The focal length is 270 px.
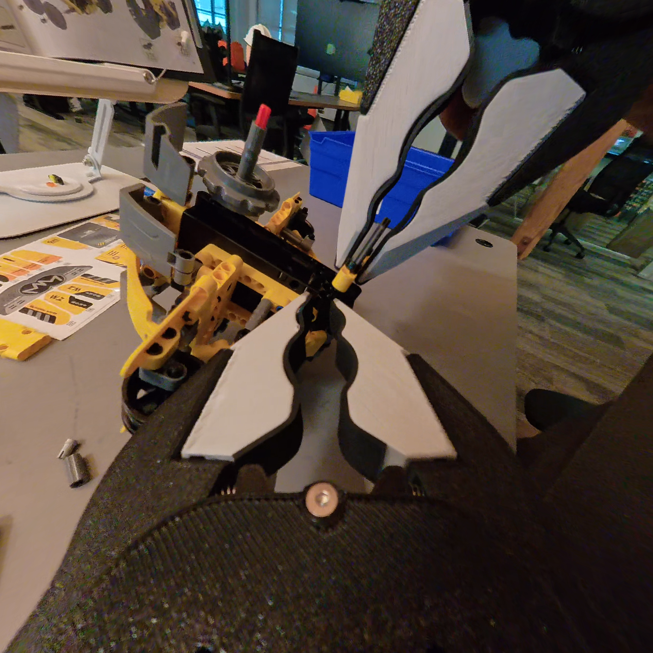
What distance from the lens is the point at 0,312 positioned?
211 millimetres

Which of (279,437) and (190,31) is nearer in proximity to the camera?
(279,437)

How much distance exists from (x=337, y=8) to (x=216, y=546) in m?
6.918

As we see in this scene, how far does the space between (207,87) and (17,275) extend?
234.3 cm

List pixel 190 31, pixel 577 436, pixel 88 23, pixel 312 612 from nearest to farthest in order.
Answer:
pixel 312 612 → pixel 577 436 → pixel 88 23 → pixel 190 31

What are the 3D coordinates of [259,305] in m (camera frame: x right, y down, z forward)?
(-0.034, -0.010, 0.137)

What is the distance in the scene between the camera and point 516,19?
97mm

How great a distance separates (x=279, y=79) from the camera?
1815mm

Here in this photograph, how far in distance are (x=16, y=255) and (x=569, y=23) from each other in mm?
413

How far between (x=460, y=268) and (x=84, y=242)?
49.3 centimetres

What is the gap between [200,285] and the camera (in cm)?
10.8

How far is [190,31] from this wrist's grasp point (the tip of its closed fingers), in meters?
0.437

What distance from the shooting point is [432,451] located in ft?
0.212

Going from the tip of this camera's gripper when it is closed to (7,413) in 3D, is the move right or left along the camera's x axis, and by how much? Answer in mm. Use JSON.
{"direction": "left", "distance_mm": 189}

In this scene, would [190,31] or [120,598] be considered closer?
[120,598]

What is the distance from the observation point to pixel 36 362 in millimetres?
188

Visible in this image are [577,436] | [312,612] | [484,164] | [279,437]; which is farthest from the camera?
[577,436]

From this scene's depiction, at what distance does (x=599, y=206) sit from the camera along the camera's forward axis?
2.656 m

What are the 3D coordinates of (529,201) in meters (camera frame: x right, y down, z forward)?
(2.742, -1.687, 3.709)

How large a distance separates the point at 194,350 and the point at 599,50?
176 mm

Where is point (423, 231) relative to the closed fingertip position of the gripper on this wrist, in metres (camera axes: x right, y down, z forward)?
(0.042, -0.027, -0.034)

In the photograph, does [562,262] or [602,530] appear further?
[562,262]

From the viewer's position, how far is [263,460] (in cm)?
6.6

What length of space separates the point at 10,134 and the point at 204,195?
2252 mm

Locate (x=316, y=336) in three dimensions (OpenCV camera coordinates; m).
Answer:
(-0.005, 0.006, 0.154)

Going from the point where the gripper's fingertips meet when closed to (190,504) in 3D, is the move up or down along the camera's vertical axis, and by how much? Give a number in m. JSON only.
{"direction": "down", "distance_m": 0.050}

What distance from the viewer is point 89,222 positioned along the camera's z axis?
12.82 inches
